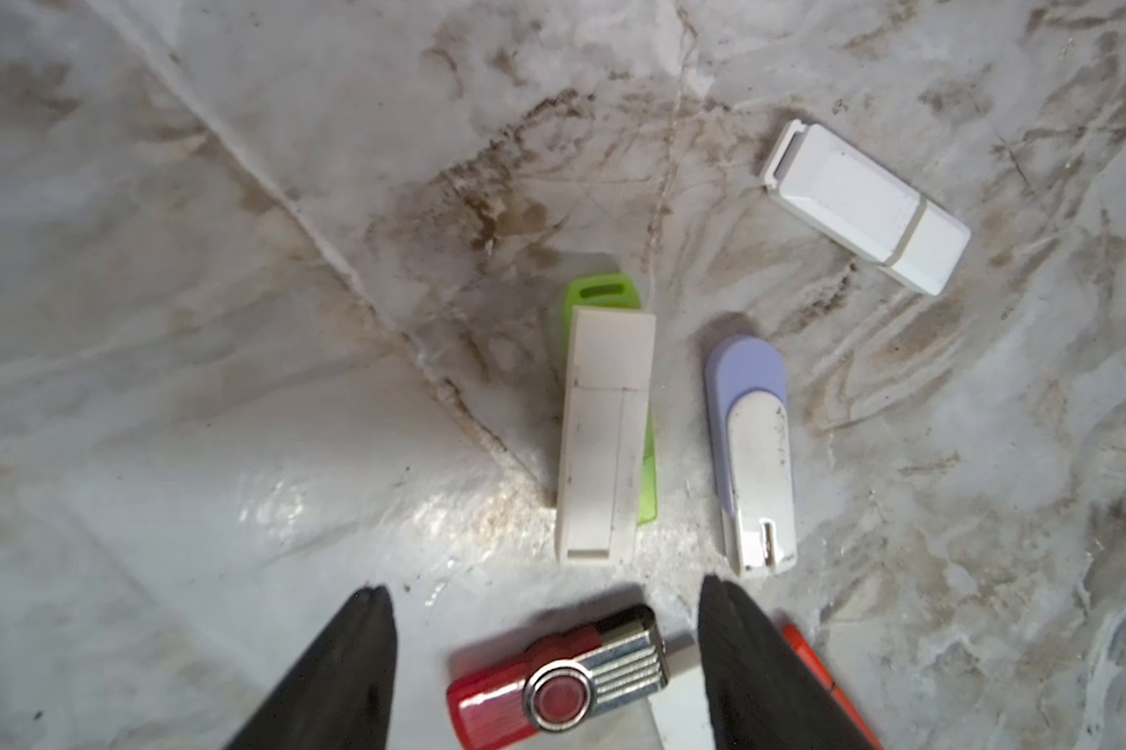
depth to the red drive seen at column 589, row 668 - 13.8 centimetres.
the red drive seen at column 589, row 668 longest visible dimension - 5.4 centimetres.
